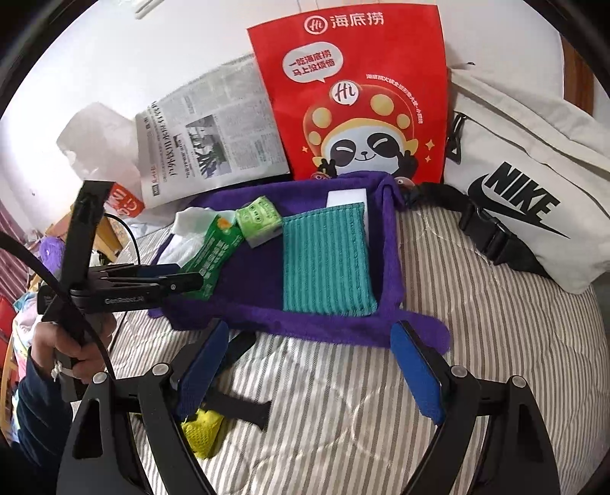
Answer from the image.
The camera sees the point at x=469, y=238 at a depth of 245 millimetres.
The straight-line distance between the towel near x=336, y=328 and the point at x=399, y=79 is 278 millimetres.
distance from the point at x=397, y=319 to the black strap near x=244, y=407 is roughly 156 millimetres
Between the point at x=413, y=165 and the towel near x=336, y=328, the lens is nearest to the towel near x=336, y=328.
From the viewpoint of this photo, the point at x=219, y=328 is 100 millimetres away.
Along the camera's viewing axis, the black strap near x=244, y=407 is 178 millimetres out.
Depth-wise, of the point at x=399, y=79 and the point at x=397, y=319, the nearer is the point at x=397, y=319.
